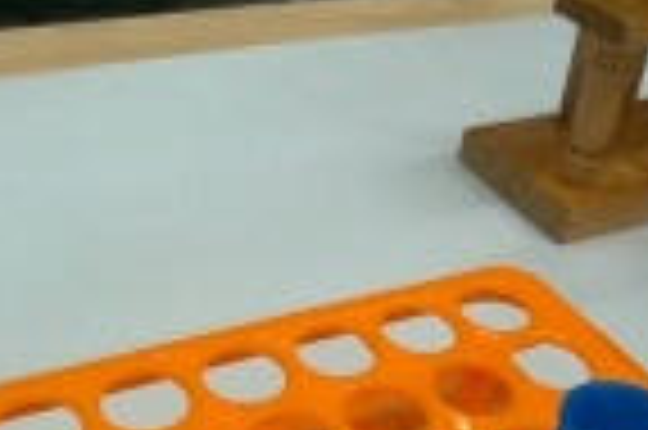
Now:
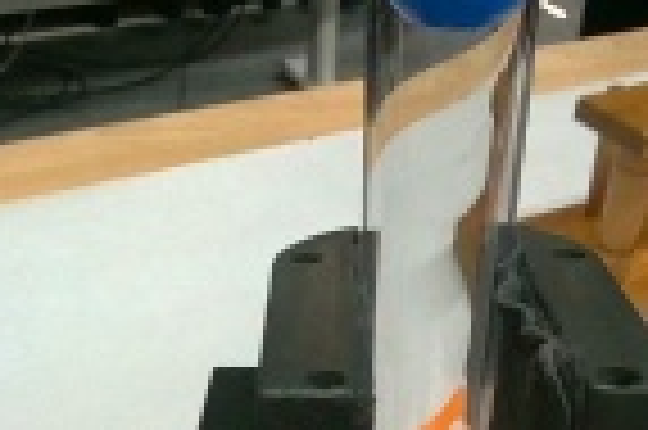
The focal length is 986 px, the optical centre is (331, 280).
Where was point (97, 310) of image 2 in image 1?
[51, 185]
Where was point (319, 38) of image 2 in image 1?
out of view
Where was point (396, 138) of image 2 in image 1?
moved
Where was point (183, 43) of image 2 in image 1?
out of view
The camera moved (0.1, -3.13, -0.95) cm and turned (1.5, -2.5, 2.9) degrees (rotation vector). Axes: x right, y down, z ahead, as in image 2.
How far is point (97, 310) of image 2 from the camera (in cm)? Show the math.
Match in image 1: (51, 185)
Lens distortion: small
With the camera's turn undone = (51, 185) rotated by (-1.5, 2.5, -2.9) degrees = (94, 225)
Shift in y = 225 - 310 = -85 px
Pixels from centre = 225 - 280 = -55 px
Depth = (focal length · move down - pixels from centre · move ahead) / shift = (986 · (-3.13) - (-55) · (-0.95)) / (-85) = (-3086.18 - 52.25) / (-85) = -3138.43 / (-85) = 36.9 cm
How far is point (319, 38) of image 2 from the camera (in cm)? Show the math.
Match in image 1: out of view, so can't triangulate
Depth by eye ≈ 195.2 cm
